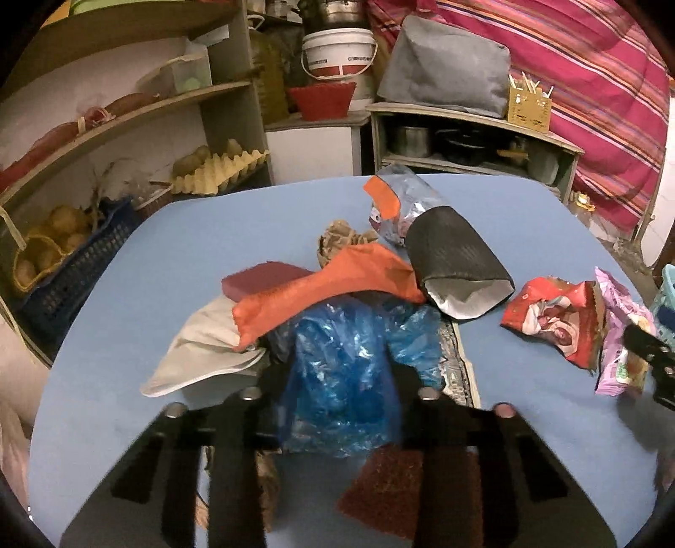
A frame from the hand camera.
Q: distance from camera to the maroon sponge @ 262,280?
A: 0.199 m
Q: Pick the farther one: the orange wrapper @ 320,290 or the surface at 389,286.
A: the surface at 389,286
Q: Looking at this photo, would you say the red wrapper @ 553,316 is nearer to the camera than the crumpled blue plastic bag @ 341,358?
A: nope
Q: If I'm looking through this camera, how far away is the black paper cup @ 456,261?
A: 0.152 m
